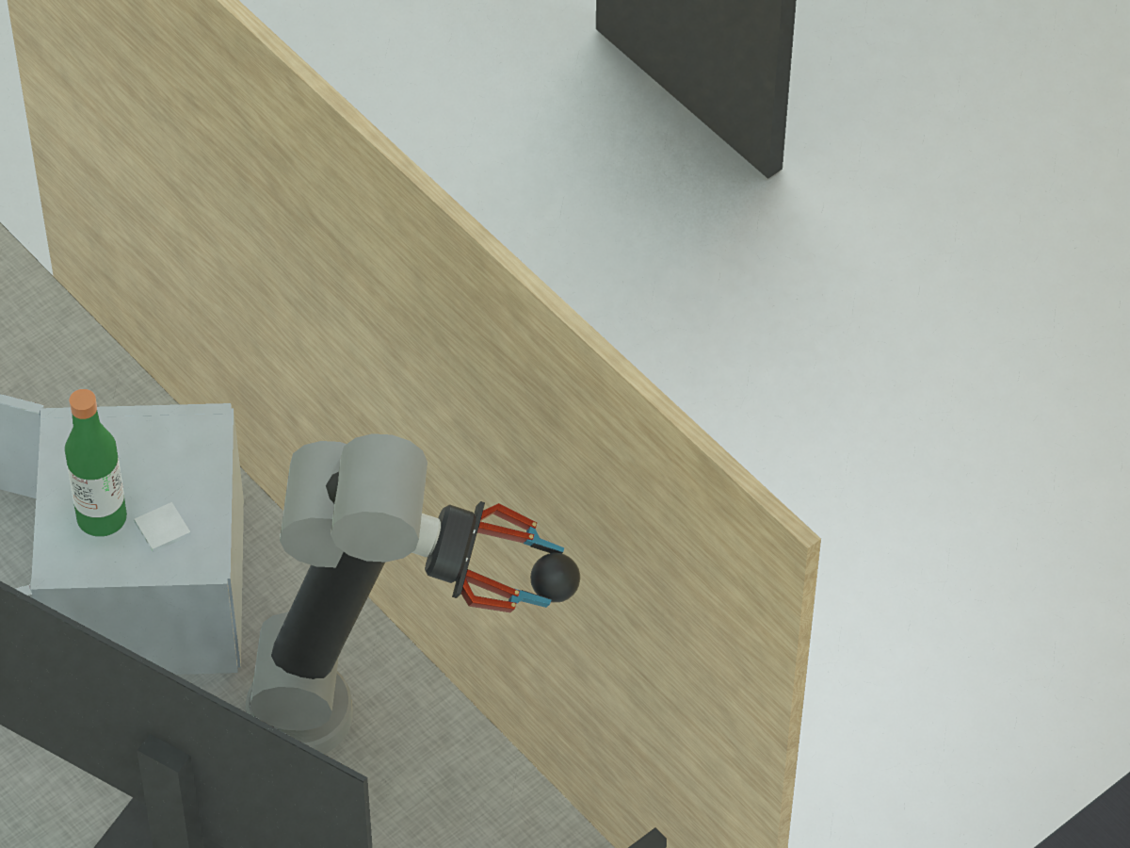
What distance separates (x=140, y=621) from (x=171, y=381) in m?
0.99

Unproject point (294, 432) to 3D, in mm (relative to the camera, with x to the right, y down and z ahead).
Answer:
(-370, 12, 5061)

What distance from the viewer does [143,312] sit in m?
5.28

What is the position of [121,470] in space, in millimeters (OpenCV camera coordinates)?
(-532, 56, 4446)

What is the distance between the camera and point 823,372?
18.175 ft

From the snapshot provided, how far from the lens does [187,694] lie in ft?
13.13

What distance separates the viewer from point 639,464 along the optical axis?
4.22 m

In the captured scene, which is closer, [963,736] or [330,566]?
[330,566]

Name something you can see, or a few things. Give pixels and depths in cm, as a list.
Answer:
- bottle (93,469): 428.0 cm
- tile (162,527): 438.9 cm

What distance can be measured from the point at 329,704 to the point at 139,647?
26.4 centimetres

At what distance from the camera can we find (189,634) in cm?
443.3

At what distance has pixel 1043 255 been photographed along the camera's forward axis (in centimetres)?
567.6

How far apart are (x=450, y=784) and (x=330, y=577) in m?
0.38

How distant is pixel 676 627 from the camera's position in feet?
14.39

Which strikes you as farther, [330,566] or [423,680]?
[423,680]

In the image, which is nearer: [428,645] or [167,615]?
[167,615]

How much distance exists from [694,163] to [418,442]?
1212mm

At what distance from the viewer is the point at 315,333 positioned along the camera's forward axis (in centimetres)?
479.5
